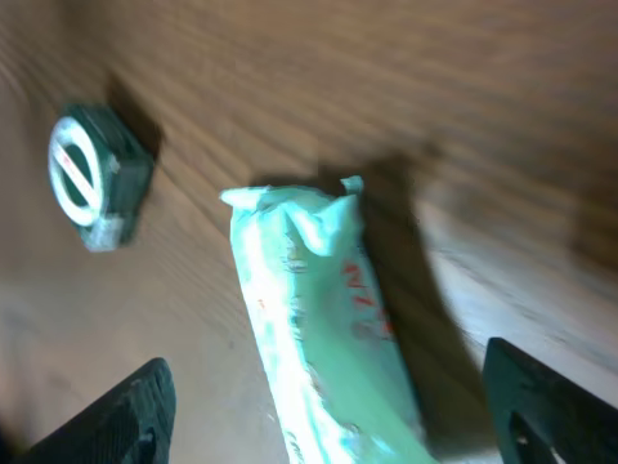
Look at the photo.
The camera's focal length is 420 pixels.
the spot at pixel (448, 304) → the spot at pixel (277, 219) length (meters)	0.062
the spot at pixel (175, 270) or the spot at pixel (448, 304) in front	spot at pixel (448, 304)
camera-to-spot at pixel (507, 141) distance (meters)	0.119
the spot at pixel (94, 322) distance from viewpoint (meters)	0.296
